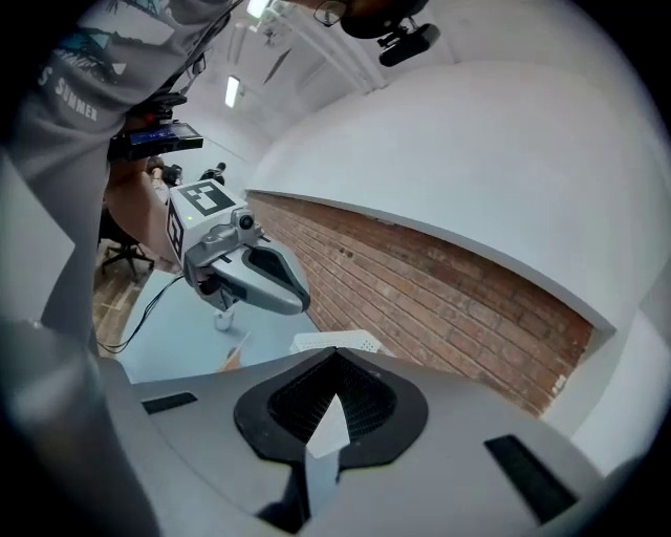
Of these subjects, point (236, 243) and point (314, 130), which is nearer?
point (236, 243)

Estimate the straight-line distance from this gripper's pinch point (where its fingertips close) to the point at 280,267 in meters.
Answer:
0.11

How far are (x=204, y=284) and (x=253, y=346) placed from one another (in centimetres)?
42.4

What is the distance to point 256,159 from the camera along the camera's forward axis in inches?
115.44

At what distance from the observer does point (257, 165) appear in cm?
300.7

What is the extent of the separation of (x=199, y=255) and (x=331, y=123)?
1.77 metres

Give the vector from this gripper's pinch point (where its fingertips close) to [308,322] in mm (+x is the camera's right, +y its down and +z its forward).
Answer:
(-141, 220, 720)

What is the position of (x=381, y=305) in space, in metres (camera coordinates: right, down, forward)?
(0.186, 0.141, 0.639)

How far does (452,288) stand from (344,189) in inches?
26.83

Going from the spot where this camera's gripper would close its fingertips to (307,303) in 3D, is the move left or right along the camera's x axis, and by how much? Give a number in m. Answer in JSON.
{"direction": "left", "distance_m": 0.021}

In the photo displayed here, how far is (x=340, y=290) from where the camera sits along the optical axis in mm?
803

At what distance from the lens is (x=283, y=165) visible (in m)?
1.71

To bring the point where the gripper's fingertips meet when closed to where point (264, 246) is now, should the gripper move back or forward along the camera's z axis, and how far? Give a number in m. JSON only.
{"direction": "forward", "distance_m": 0.076}

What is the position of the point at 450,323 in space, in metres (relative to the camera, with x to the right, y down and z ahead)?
(0.384, 0.175, 0.456)

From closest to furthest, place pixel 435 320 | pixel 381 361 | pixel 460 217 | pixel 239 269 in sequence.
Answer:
1. pixel 381 361
2. pixel 239 269
3. pixel 460 217
4. pixel 435 320

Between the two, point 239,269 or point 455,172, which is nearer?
point 239,269

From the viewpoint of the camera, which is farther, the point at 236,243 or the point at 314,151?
the point at 314,151

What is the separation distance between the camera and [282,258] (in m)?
0.18

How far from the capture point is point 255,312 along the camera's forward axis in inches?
25.84

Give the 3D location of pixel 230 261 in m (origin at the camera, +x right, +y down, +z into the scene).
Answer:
(-0.112, -0.011, 0.149)

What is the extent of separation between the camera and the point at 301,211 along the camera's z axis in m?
1.29

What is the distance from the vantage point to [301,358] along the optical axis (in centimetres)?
9.0

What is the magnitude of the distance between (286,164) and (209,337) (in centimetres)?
192.3

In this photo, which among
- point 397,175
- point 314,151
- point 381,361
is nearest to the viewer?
point 381,361

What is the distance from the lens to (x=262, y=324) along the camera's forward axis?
609mm

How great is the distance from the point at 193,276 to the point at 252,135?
166.32 inches

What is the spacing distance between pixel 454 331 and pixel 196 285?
652 millimetres
